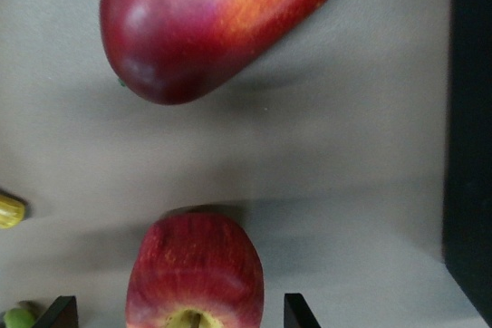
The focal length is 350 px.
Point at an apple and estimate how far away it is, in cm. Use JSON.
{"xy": [194, 294], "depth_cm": 15.1}
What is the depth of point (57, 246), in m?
0.210
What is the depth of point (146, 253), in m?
0.169
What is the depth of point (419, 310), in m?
0.222
